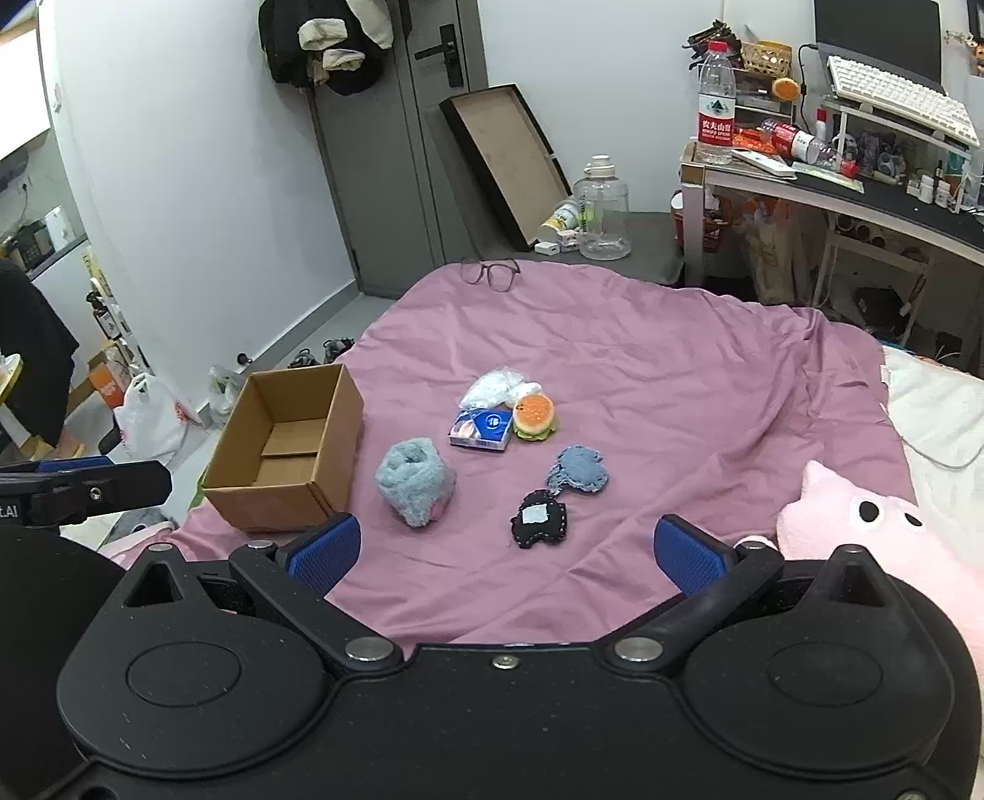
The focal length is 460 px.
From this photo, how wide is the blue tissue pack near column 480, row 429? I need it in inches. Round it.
3 in.
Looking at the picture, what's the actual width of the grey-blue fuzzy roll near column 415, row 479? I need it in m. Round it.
0.07 m.
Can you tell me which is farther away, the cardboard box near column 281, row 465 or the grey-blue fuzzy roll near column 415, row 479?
The cardboard box.
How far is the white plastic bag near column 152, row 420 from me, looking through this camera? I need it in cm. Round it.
123 cm.
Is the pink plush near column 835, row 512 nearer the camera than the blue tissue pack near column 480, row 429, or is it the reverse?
The pink plush.
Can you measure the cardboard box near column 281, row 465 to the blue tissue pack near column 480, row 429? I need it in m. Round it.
0.28 m.
